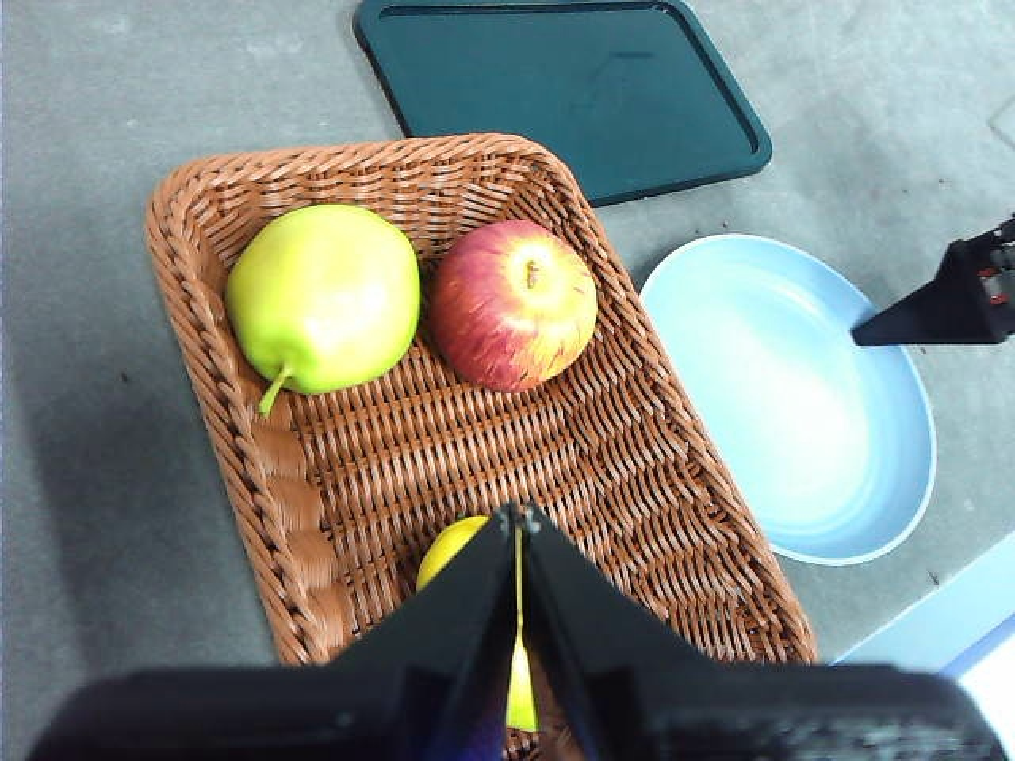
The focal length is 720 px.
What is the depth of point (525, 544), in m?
0.112
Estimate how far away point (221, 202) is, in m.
0.296
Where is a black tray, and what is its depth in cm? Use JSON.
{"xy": [625, 87], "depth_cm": 49.5}
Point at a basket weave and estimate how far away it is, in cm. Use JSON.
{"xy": [343, 484], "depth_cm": 30.6}
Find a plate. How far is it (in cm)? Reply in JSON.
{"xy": [819, 420], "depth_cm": 43.8}
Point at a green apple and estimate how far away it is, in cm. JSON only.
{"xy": [322, 289], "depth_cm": 26.6}
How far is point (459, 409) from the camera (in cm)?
34.2
